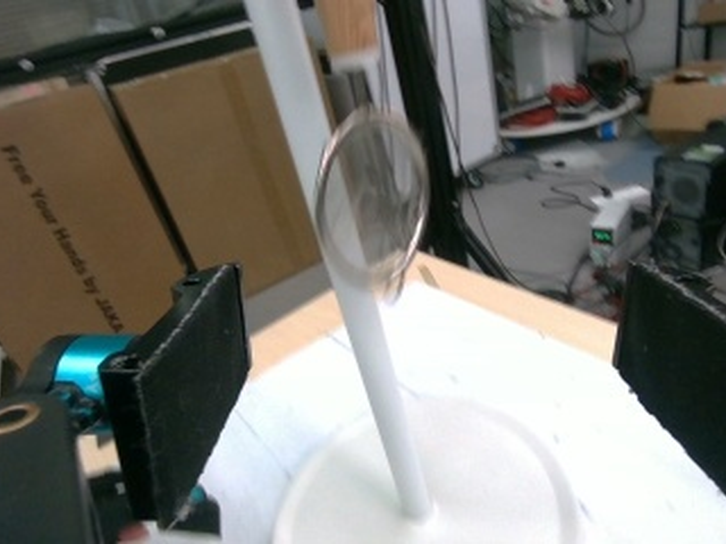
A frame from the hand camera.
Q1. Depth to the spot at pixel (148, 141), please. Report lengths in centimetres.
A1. 174.6 centimetres

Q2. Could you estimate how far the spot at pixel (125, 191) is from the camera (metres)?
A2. 1.740 metres

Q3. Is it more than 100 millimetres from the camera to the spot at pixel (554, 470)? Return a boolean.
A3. True

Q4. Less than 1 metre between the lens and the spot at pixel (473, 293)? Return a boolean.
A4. True

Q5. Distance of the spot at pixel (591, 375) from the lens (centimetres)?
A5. 40.5 centimetres

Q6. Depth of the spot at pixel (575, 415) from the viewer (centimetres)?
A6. 37.5 centimetres

